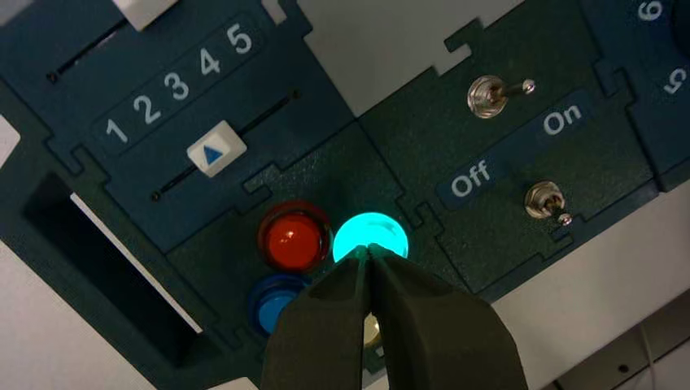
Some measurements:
- Is the separation between the spot at pixel (485, 194) and the camera under 8.4 centimeters?
- No
- The spot at pixel (251, 75) or the spot at pixel (70, 201): which one is nearer the camera? Tell me briefly.
- Pretty sure it's the spot at pixel (251, 75).
- Compute the norm of the vector from the spot at pixel (607, 145) to the spot at pixel (70, 201). No need to be exact. Tell me briefly.
- Straight line: 24 centimeters.
- From where this photo was taken, how far away is the spot at pixel (459, 183)? No need to be exact. Tell me briefly.
- The spot at pixel (459, 183) sits about 15 centimeters away.
